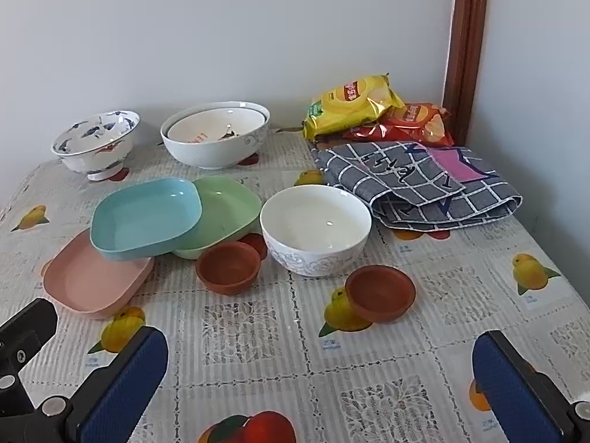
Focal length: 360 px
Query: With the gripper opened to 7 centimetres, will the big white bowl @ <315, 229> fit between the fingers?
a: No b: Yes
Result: a
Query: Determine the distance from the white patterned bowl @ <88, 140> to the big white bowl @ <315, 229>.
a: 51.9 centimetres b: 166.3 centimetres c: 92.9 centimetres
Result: a
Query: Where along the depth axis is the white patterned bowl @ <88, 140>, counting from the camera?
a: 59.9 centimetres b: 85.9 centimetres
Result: a
